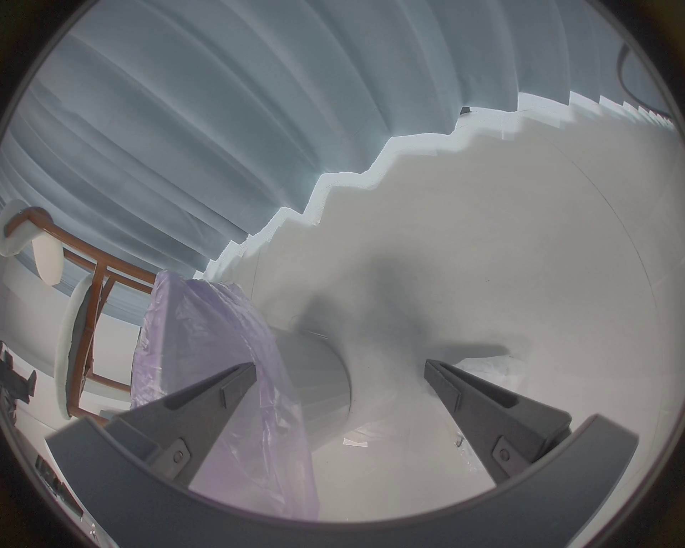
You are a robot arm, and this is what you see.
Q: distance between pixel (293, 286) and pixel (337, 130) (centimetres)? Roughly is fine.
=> Approximately 33 centimetres.
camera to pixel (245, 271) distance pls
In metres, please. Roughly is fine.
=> Approximately 0.55 metres.
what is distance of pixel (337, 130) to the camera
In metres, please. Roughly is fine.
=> Approximately 0.31 metres.
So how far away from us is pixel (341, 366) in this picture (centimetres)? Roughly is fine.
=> Approximately 26 centimetres.
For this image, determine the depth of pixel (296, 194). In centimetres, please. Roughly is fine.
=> Approximately 41 centimetres.
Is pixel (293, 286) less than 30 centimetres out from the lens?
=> No.
